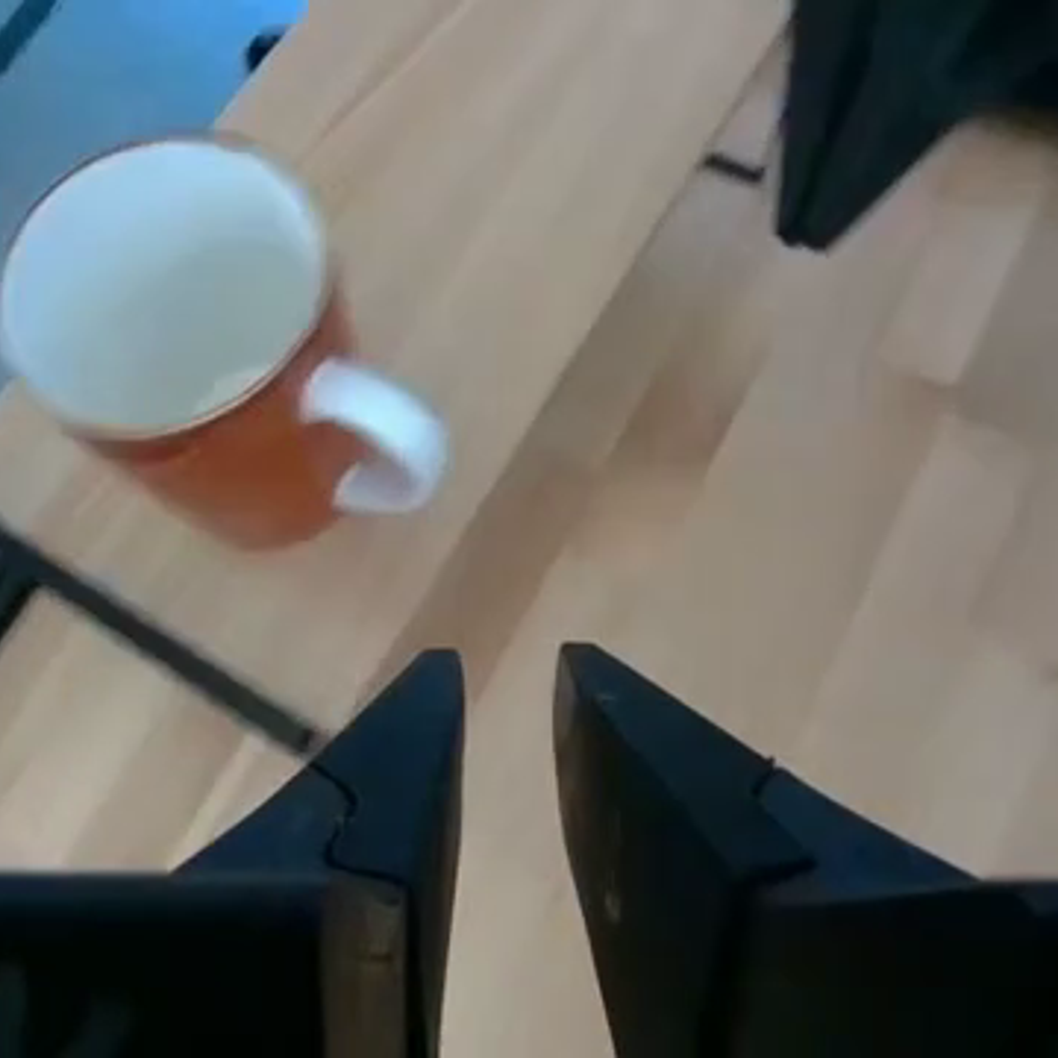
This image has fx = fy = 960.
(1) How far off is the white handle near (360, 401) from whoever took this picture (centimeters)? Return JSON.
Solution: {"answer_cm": 24.9}
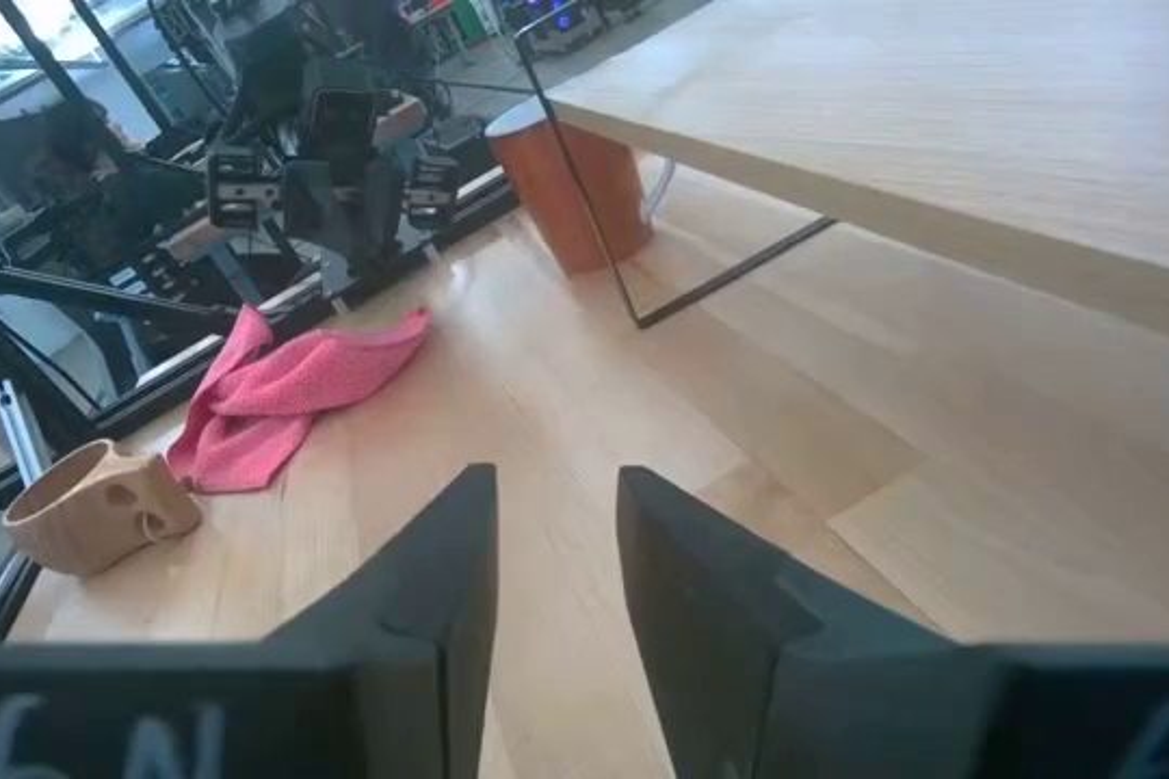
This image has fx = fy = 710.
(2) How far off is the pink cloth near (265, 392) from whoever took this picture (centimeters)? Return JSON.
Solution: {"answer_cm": 53.6}
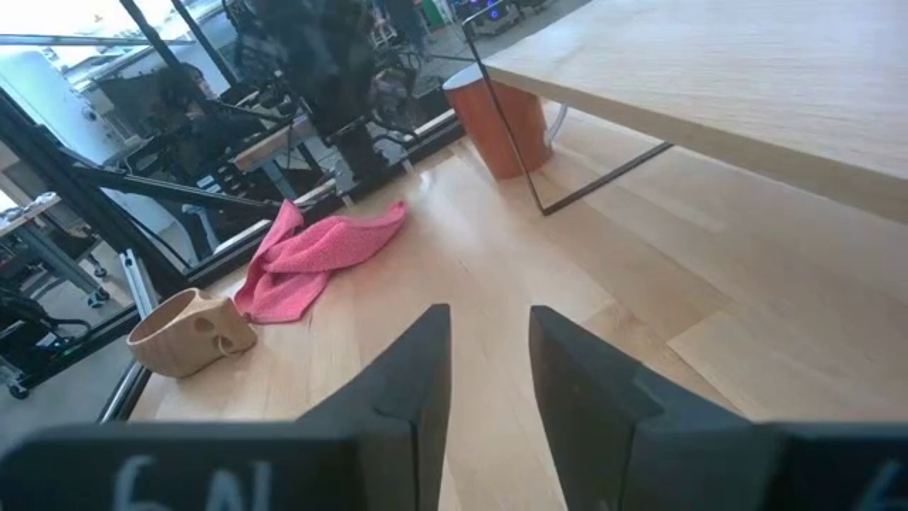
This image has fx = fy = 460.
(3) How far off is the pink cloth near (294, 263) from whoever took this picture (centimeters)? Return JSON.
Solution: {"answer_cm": 54.0}
